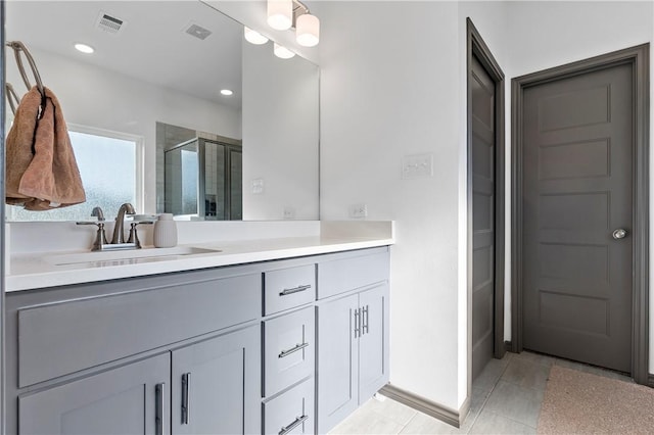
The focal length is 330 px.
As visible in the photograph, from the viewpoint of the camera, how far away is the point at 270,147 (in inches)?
78.4

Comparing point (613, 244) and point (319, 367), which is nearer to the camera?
point (319, 367)

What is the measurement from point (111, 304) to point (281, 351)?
0.61 metres

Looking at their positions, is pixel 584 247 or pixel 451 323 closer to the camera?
pixel 451 323

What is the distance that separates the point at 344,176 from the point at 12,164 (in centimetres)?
148

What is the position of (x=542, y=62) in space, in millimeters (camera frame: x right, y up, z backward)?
(1477, 1063, -2262)

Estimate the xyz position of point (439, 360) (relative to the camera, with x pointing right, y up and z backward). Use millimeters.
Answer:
(563, -715, -1641)

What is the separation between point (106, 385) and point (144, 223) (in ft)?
2.36

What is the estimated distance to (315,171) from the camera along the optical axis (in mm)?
2143

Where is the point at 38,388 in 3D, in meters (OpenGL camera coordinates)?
(-0.64, -0.38, -0.73)

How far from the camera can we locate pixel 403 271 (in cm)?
177

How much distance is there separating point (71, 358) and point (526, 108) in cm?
282

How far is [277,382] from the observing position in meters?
1.21

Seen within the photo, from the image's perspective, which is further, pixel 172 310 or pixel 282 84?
pixel 282 84

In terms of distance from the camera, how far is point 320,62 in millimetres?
2189

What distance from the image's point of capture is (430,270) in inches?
65.9

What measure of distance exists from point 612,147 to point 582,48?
67 cm

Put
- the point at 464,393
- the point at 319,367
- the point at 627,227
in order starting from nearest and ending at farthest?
the point at 319,367
the point at 464,393
the point at 627,227

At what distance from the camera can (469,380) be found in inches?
67.2

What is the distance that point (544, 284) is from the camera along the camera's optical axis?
2338mm

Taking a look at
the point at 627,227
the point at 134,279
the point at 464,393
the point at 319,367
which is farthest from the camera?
the point at 627,227

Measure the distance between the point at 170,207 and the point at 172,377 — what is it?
2.60ft

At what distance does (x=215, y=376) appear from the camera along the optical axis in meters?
1.02
